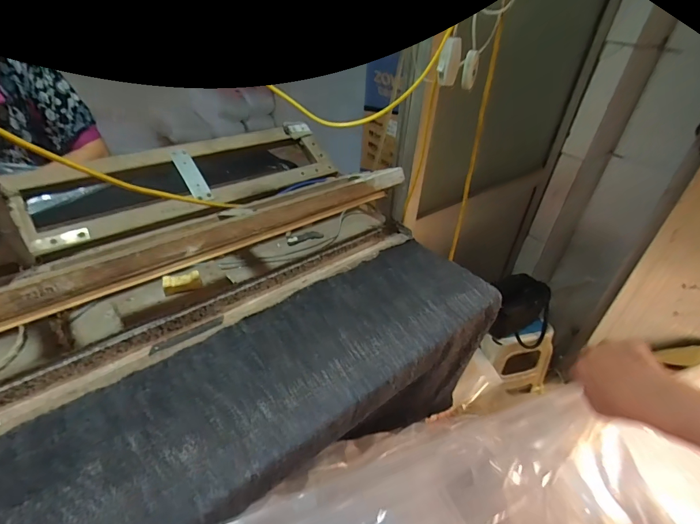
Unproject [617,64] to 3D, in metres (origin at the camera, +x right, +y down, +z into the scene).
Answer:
(0.724, -0.534, 1.008)

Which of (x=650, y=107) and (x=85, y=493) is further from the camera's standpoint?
(x=650, y=107)

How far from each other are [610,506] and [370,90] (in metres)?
1.076

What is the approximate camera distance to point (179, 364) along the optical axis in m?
0.452

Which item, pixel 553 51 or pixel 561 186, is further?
pixel 561 186

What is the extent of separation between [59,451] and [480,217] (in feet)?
4.578

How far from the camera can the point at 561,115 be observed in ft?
3.729

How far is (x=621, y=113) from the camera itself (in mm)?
1190

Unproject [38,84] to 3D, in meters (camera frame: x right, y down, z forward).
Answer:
(-0.597, -0.341, 0.715)

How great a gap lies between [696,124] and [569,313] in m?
0.658

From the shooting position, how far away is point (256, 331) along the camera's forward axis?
0.496 metres

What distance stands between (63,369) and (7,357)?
88 mm

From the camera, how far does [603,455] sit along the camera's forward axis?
779 millimetres

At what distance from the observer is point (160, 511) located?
0.329 metres

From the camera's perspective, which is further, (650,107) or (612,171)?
(612,171)

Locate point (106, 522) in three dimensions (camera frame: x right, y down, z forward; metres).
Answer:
(-0.210, 0.224, 0.321)

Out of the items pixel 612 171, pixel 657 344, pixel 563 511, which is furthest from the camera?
pixel 657 344

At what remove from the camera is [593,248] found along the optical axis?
1301 millimetres

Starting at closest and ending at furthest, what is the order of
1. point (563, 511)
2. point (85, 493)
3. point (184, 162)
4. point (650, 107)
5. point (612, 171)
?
point (85, 493) → point (563, 511) → point (184, 162) → point (650, 107) → point (612, 171)

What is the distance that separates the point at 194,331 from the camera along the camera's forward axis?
50.1cm

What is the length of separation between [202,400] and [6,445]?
18.1 cm

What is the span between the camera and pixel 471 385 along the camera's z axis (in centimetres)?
102.2

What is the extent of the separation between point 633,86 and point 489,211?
1.848 ft
